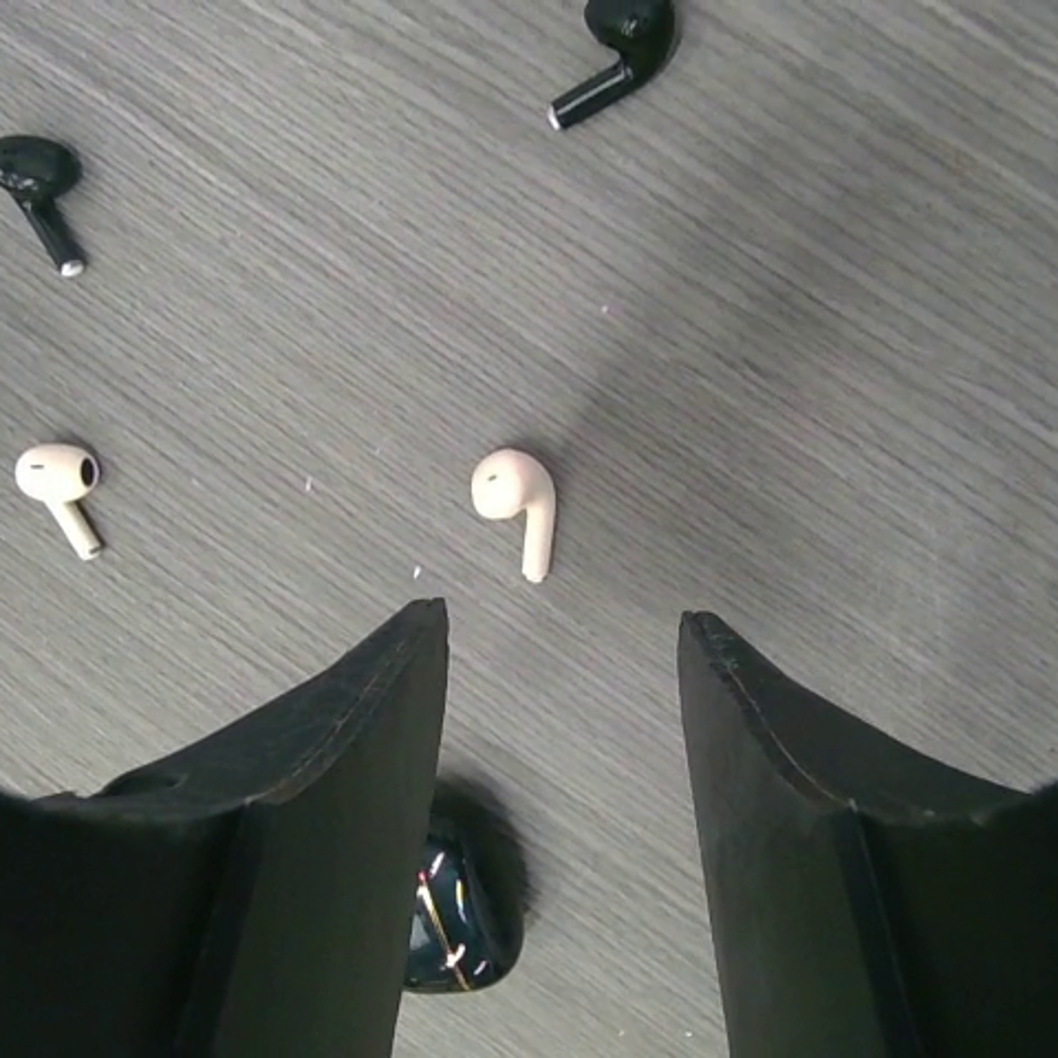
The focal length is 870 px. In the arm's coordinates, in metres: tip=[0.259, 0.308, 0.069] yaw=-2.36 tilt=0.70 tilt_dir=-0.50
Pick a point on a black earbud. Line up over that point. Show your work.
Black earbud: pixel (29, 166)
Going straight down, the gripper lands at: (616, 558)
Gap right in the picture ~ -0.136 m
Gap up in the picture ~ 0.089 m
Picture right, in the arm's axes = (cos(yaw), sin(yaw)) = (cos(-2.36), sin(-2.36)) = (-0.710, -0.704)
Picture up, in the arm's axes = (-sin(yaw), cos(yaw)) = (0.704, -0.710)
Move = gap right * picture right + gap up * picture up = -0.136 * (-0.710, -0.704) + 0.089 * (0.704, -0.710) = (0.159, 0.033) m
Goal = tip + move = (0.259, 0.308) + (0.159, 0.033) = (0.418, 0.341) m
Length of the move = sqrt(0.159**2 + 0.033**2) = 0.162 m
Lined up before moving (within 0.02 m)? 0.162 >= 0.02, so no
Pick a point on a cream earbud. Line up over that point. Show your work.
Cream earbud: pixel (58, 474)
Going straight down, the gripper lands at: (616, 558)
Gap right in the picture ~ -0.142 m
Gap up in the picture ~ 0.016 m
Picture right, in the arm's axes = (cos(yaw), sin(yaw)) = (cos(-2.36), sin(-2.36)) = (-0.710, -0.704)
Picture up, in the arm's axes = (-sin(yaw), cos(yaw)) = (0.704, -0.710)
Move = gap right * picture right + gap up * picture up = -0.142 * (-0.710, -0.704) + 0.016 * (0.704, -0.710) = (0.112, 0.089) m
Goal = tip + move = (0.259, 0.308) + (0.112, 0.089) = (0.371, 0.397) m
Length of the move = sqrt(0.112**2 + 0.089**2) = 0.143 m
Lined up before moving (within 0.02 m)? 0.143 >= 0.02, so no
